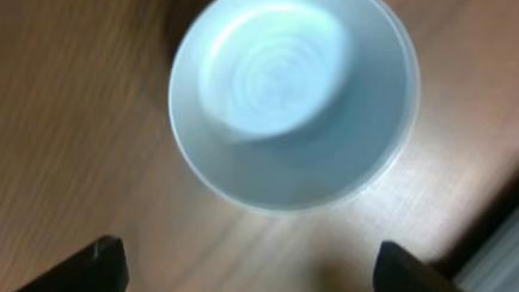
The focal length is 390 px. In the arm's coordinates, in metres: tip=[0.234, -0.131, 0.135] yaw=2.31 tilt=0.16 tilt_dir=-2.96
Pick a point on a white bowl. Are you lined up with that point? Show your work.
White bowl: at (294, 80)
Spot straight below the gripper: (225, 118)
Error right in the image ≈ 0.041 m
Error up in the image ≈ 0.022 m
Image right, in the arm's axes = (cos(yaw), sin(yaw)) = (cos(2.31), sin(2.31)) = (-0.674, 0.739)
Image up, in the arm's axes = (-sin(yaw), cos(yaw)) = (-0.739, -0.674)
Move = error right · image right + error up · image up = 0.041 · (-0.674, 0.739) + 0.022 · (-0.739, -0.674) = (-0.044, 0.015) m
Goal = tip + move = (0.234, -0.131) + (-0.044, 0.015) = (0.190, -0.116) m
Distance to move = √((-0.044)² + 0.015²) = 0.046 m
Lined up (within 0.02 m)? 0.046 ≥ 0.02, so no
